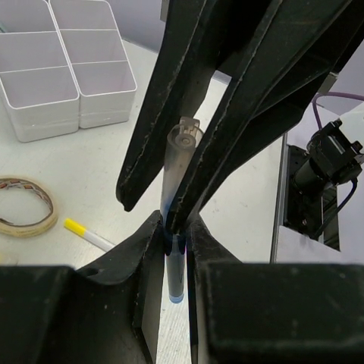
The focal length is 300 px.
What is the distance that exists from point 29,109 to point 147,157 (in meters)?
0.387

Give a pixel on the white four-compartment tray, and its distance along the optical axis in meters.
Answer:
(30, 121), 0.424 meters

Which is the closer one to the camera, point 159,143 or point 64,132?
point 159,143

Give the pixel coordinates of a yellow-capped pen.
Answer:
(86, 235)

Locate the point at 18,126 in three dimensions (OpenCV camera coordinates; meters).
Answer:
(-0.230, -0.079, 0.422)

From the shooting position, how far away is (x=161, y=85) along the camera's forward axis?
0.077 metres

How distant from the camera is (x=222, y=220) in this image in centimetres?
47.1

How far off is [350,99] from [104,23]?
58.4 cm

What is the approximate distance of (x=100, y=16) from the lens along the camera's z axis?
0.489m

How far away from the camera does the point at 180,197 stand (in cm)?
8.1

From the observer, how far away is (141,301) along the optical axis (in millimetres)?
76

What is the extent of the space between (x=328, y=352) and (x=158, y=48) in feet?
2.556

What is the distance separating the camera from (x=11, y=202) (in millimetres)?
394

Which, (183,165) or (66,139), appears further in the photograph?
(66,139)

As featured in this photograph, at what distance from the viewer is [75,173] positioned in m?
0.447

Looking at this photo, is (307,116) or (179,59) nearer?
(179,59)

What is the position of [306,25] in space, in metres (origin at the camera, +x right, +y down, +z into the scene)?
(0.030, -0.037, 0.070)

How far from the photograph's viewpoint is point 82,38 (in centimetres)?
46.6

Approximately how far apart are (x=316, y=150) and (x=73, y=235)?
1.263 ft

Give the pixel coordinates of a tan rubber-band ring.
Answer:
[14,205]
